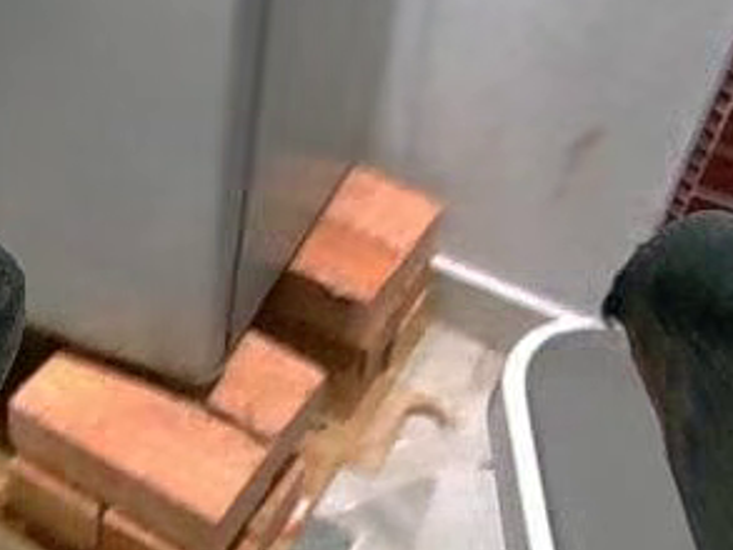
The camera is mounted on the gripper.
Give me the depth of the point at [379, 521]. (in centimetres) 96.7 cm
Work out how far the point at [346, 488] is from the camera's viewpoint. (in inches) 38.7 in
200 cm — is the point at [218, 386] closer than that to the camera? yes
